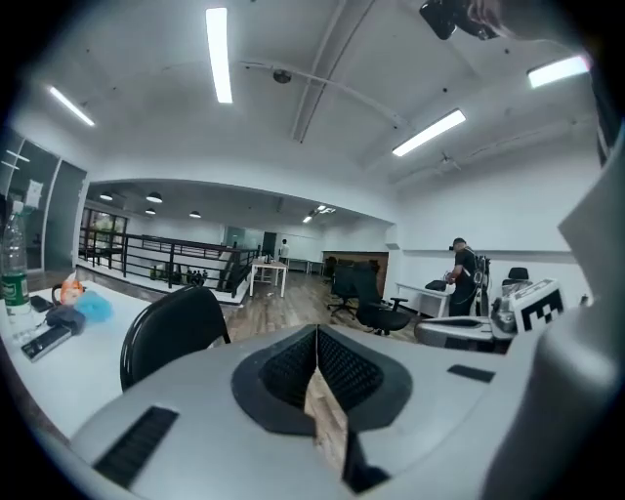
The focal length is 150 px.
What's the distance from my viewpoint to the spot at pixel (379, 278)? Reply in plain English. In this image, the depth of the spot at pixel (379, 278) is roughly 424 cm.
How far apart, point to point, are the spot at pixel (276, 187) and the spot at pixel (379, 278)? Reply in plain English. Straight-line distance, the spot at pixel (276, 187) to the spot at pixel (379, 278): 372 cm.
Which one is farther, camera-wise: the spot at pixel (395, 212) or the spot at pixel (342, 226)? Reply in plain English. From the camera's viewpoint, the farther of the spot at pixel (395, 212) and the spot at pixel (342, 226) is the spot at pixel (342, 226).
